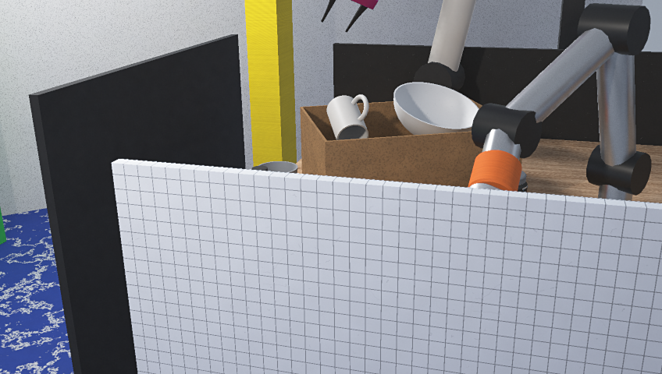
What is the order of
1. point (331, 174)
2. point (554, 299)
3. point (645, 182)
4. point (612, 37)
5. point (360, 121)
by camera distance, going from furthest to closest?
point (360, 121), point (331, 174), point (645, 182), point (612, 37), point (554, 299)

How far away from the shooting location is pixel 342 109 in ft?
4.73

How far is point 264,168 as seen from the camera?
1299 millimetres

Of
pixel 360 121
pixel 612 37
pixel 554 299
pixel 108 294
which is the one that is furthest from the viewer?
pixel 108 294

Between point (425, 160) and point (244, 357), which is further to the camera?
point (425, 160)

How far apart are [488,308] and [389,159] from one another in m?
0.49

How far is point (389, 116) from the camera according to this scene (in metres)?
1.60

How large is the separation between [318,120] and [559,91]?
2.156ft

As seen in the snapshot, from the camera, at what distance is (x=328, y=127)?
1.58m

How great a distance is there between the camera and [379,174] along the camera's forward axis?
1322 mm

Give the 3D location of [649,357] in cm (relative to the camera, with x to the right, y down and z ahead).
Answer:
(39.0, 20.9, 84.2)

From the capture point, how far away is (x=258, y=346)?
100.6cm

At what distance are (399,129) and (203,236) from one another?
0.76 metres

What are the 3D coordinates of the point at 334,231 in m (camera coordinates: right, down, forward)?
(0.005, 0.059, 0.909)

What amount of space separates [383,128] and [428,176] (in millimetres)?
296

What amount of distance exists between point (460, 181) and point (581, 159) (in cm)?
51.9

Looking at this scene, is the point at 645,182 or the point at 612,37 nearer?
the point at 612,37

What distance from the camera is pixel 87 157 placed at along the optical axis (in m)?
1.42

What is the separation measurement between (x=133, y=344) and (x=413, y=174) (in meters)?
0.82

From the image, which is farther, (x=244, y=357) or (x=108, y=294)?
(x=108, y=294)

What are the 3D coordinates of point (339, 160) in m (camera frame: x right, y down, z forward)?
(0.017, -0.051, 1.296)

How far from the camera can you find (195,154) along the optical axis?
1878 mm

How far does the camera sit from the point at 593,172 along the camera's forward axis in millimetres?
1170
